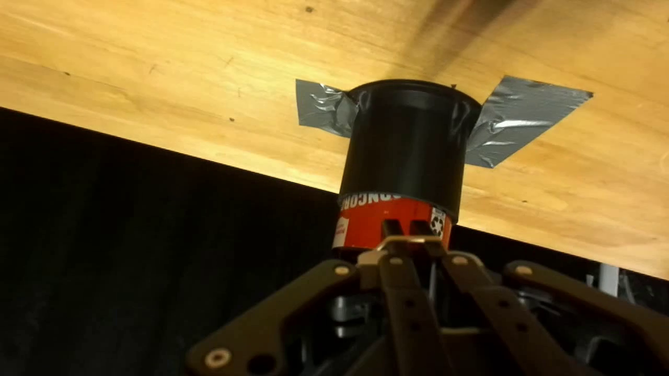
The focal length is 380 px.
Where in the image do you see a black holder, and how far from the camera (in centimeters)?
(407, 141), 23.5 centimeters

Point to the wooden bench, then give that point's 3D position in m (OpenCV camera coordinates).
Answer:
[209,62], at (-0.082, -0.082, 0.247)

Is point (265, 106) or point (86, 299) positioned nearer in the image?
point (265, 106)

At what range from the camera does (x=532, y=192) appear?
1.207 feet

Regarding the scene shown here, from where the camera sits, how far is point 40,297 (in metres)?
0.620

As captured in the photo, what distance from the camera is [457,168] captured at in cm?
24.7

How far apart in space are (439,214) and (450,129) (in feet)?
0.181

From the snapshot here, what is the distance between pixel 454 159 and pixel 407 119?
0.040 metres

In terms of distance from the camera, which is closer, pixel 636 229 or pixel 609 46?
pixel 609 46

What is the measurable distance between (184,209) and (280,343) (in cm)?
65.7

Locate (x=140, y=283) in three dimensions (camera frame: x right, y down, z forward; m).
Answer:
(-0.331, 0.158, 0.647)

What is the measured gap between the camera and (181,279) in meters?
0.657

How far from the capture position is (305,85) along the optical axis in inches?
10.10

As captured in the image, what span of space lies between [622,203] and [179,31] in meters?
0.384

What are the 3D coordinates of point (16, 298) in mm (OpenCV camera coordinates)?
(-508, 173, 610)

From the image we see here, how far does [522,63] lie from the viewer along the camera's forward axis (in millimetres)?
191

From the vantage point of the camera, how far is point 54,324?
61.7cm

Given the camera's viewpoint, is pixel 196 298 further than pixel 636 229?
Yes

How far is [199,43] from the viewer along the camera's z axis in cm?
22.6
